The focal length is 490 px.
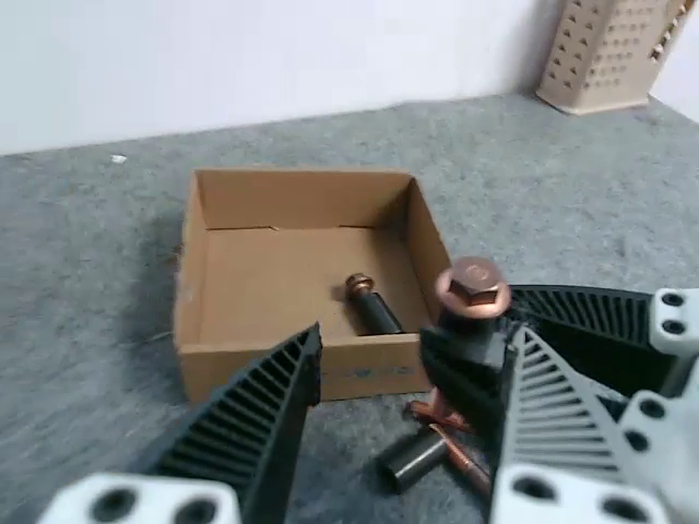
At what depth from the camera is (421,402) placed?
28.3cm

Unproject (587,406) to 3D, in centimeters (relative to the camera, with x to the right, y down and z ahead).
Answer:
(4.2, 2.6, 8.9)

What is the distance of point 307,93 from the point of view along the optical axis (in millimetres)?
489

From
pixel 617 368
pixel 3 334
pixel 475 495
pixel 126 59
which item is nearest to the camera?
pixel 617 368

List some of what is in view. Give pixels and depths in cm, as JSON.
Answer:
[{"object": "cardboard box", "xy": [371, 372], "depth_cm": 26.3}, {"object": "wall", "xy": [274, 56], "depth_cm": 45.1}, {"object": "perforated beige holder", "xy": [606, 49], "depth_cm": 53.6}]

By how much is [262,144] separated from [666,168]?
41.3cm

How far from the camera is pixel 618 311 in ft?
0.495

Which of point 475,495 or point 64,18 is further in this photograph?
point 64,18

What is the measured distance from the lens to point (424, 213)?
0.337 meters

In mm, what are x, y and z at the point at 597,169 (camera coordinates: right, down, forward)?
(247, -93, 494)

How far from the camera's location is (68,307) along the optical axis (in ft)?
0.999

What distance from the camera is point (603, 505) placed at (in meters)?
0.069

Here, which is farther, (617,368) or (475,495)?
(475,495)

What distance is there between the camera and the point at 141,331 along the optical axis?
0.977 feet

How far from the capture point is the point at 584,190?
18.21 inches

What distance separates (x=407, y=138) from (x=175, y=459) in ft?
1.484

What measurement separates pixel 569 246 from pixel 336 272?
0.195m

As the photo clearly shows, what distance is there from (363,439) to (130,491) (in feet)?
0.666
